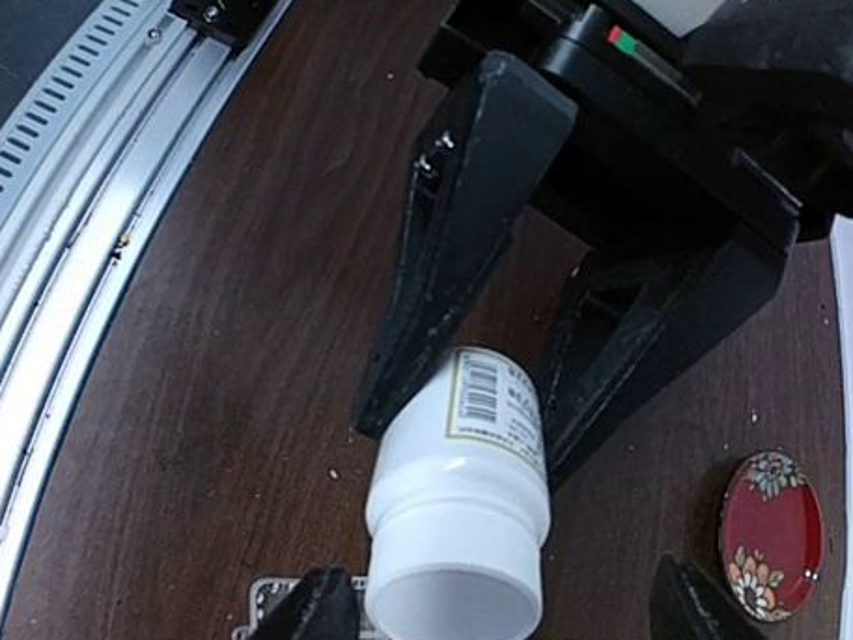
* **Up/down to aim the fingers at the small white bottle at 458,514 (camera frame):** up
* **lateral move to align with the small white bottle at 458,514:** left 0.7cm
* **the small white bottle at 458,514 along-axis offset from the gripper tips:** 0.7cm
